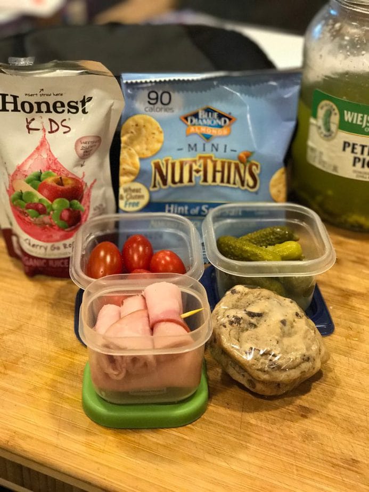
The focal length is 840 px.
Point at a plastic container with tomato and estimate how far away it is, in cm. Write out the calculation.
Position in the image: (124, 229)
Endpoints: (72, 249), (200, 239)
Span in pixels = sqrt((200 - 72)^2 + (249 - 239)^2) = 128 px
Physical span ≈ 8.9 cm
Depth = focal length * physical span / span in pixels = 840 * 8.9 / 128 = 58.4 cm
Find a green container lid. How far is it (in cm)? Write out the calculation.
Position in the image: (144, 410)
Endpoints: (83, 408), (205, 408)
Span in pixels = 205 - 83 = 122 px
Physical span ≈ 7.0 cm
Depth = focal length * physical span / span in pixels = 840 * 7.0 / 122 = 48.2 cm
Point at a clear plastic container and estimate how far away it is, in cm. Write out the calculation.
Position in the image: (145, 353)
Endpoints: (102, 278), (181, 400)
Span in pixels = sqrt((181 - 102)^2 + (400 - 278)^2) = 145 px
Physical span ≈ 8.2 cm
Depth = focal length * physical span / span in pixels = 840 * 8.2 / 145 = 47.5 cm
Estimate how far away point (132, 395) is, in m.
0.483
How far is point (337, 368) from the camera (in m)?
0.519
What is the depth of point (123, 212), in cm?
60.2
